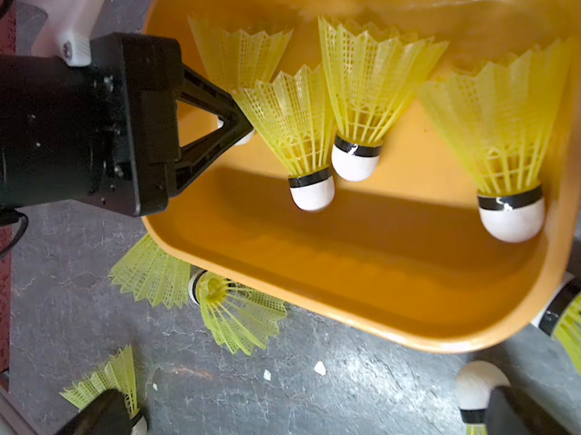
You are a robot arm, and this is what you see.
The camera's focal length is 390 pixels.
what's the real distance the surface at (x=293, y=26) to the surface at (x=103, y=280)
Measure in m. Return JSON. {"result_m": 0.318}
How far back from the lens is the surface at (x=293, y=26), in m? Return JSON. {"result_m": 0.251}
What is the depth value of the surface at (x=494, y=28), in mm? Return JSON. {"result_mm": 183}
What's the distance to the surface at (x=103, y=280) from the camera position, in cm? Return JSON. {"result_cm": 42.4}
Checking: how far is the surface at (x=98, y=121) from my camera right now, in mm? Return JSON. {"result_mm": 157}
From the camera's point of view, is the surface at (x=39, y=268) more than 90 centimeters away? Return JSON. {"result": false}
